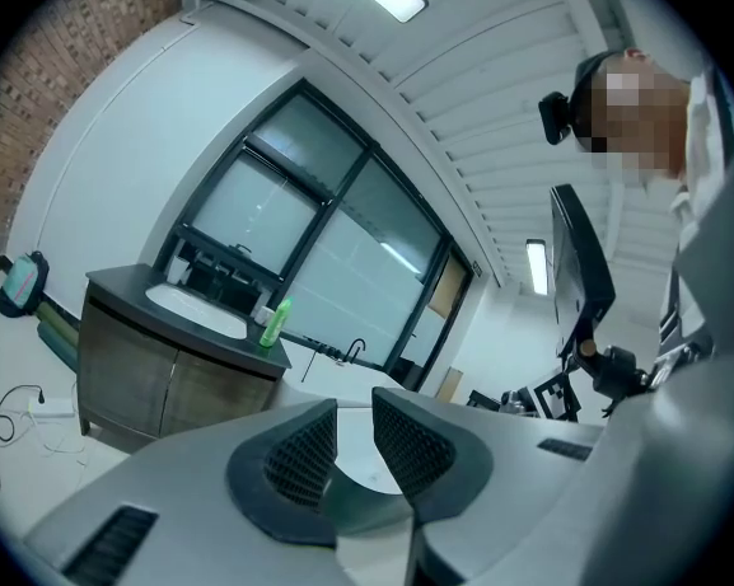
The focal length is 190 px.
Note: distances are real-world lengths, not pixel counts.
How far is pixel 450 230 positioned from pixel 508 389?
266.0cm

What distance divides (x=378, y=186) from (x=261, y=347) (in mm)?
1876

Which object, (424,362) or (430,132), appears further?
(424,362)

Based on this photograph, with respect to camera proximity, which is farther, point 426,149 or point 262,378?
point 426,149

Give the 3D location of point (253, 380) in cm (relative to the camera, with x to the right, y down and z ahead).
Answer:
(-41.3, 32.3, 59.8)

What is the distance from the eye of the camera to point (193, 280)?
3.784ft

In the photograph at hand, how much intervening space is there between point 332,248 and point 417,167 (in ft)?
4.078

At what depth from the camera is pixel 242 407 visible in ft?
1.916

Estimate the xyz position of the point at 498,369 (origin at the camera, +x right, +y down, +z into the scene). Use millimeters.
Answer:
(2227, 1270, 2785)

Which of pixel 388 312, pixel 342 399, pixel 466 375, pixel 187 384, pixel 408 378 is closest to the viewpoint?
pixel 187 384

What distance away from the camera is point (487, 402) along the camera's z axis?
235.6 centimetres

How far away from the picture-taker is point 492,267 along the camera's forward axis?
111.83 inches

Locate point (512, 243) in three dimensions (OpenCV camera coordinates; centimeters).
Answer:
(208.5, -71.9, 238.2)

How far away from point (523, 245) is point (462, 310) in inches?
53.44

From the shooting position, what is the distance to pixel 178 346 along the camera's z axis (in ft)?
1.450

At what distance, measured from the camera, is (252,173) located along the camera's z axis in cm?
120.3

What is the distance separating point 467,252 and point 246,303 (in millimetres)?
2963

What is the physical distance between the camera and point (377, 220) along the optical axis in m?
1.939

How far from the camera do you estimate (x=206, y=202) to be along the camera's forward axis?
3.505ft

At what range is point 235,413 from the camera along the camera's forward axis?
1.874ft

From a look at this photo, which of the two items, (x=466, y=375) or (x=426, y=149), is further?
(x=466, y=375)

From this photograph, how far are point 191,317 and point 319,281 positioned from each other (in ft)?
3.967

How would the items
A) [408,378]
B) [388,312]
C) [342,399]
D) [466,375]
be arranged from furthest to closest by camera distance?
[466,375], [408,378], [388,312], [342,399]
